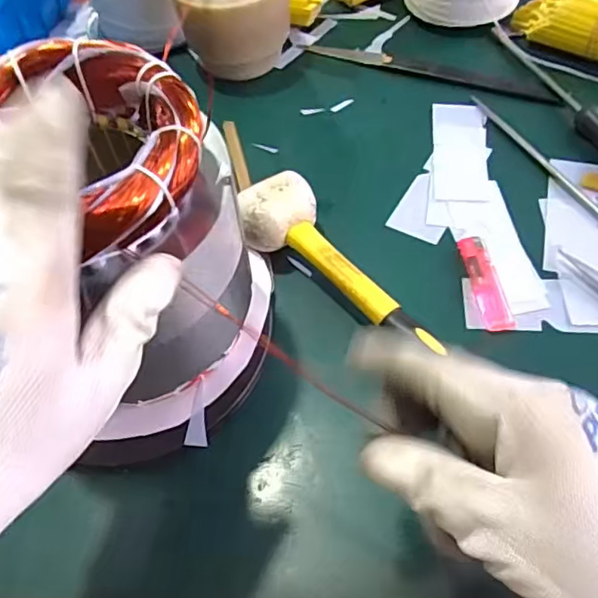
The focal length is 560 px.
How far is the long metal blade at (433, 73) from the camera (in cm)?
55.1
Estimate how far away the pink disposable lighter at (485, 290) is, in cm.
40.9
